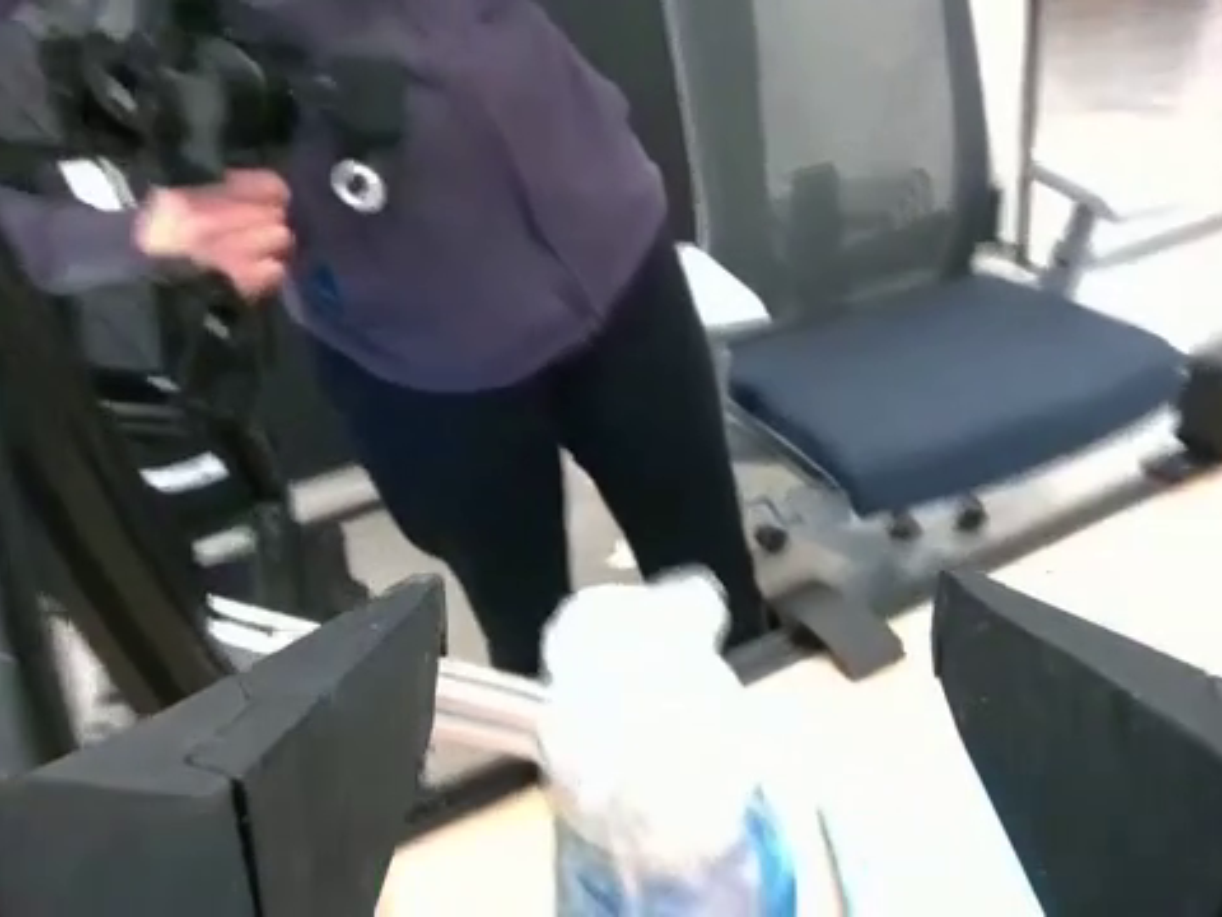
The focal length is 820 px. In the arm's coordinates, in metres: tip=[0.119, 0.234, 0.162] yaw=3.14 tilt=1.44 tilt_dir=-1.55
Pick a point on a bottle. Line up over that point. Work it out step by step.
Bottle: pixel (668, 839)
Spot straight below the gripper: (681, 601)
Offset right in the picture ≈ -0.006 m
Offset up in the picture ≈ -0.022 m
Picture right, in the arm's axes = (cos(yaw), sin(yaw)) = (cos(3.14), sin(3.14)) = (-1.000, 0.002)
Picture up, in the arm's axes = (-sin(yaw), cos(yaw)) = (-0.002, -1.000)
Move = offset right · picture right + offset up · picture up = -0.006 · (-1.000, 0.002) + (-0.022) · (-0.002, -1.000) = (0.006, 0.022) m
Target = tip + move = (0.119, 0.234) + (0.006, 0.022) = (0.125, 0.256) m
Length of the move = √(0.006² + 0.022²) = 0.023 m
Already lined up (within 0.02 m)? 0.023 ≥ 0.02, so no
